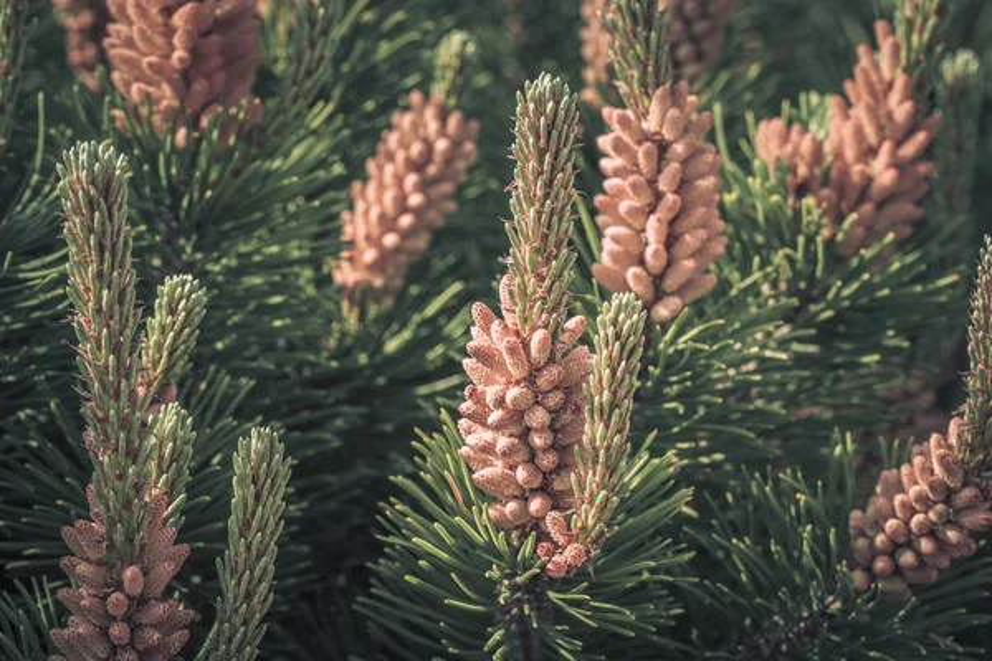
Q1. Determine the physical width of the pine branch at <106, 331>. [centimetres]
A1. roughly 1.1 cm

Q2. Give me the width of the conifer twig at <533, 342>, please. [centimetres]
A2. roughly 2.3 cm

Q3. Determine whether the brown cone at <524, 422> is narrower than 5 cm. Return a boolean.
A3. true

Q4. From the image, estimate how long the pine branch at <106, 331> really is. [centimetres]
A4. roughly 8.0 cm

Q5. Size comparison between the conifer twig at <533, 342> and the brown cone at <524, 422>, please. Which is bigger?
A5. the conifer twig

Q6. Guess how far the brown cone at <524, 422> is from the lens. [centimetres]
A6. roughly 34.8 cm

